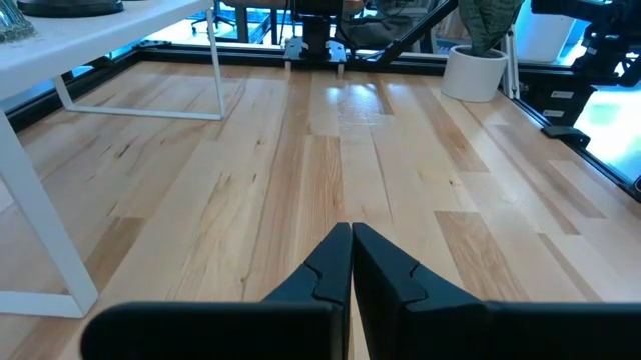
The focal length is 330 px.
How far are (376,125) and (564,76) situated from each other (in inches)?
20.18

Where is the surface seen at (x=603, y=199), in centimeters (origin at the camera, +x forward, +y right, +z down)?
(36.4, 31.9, 1.9)

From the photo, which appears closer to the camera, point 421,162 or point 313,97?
point 421,162

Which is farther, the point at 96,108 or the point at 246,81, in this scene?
the point at 246,81

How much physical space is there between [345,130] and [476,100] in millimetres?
278

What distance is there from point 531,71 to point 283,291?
82.5 cm

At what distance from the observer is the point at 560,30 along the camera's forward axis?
3.181 metres

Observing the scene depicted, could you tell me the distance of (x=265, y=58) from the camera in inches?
26.96

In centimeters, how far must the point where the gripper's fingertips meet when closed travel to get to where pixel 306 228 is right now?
19.7

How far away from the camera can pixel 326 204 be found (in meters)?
0.332

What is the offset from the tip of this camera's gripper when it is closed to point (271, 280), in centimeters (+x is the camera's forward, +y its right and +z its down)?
(14.5, -5.0, 5.8)

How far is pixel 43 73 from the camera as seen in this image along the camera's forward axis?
0.544 feet

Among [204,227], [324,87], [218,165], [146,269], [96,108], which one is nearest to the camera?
[146,269]

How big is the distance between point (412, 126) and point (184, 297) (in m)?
0.384

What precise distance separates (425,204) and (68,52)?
0.313 meters

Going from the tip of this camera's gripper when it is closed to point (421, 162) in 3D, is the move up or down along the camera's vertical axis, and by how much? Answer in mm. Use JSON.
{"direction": "up", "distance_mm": 45}

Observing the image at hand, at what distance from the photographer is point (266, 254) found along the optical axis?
275 millimetres

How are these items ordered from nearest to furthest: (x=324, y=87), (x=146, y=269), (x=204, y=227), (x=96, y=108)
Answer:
1. (x=146, y=269)
2. (x=204, y=227)
3. (x=96, y=108)
4. (x=324, y=87)

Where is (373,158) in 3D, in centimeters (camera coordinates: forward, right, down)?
(40.9, 6.4, -3.1)

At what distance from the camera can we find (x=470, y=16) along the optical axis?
20.72 inches

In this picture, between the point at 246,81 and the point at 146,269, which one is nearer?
the point at 146,269

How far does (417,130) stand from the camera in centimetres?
48.0

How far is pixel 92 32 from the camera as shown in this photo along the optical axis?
208 millimetres

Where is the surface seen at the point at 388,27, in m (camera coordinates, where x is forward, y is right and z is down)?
(2.114, 0.429, -1.021)

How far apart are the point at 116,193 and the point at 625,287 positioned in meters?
0.472

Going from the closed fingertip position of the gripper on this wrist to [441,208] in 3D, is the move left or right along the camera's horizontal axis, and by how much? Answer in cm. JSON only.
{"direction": "right", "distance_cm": 11.4}

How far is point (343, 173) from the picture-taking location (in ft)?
1.242
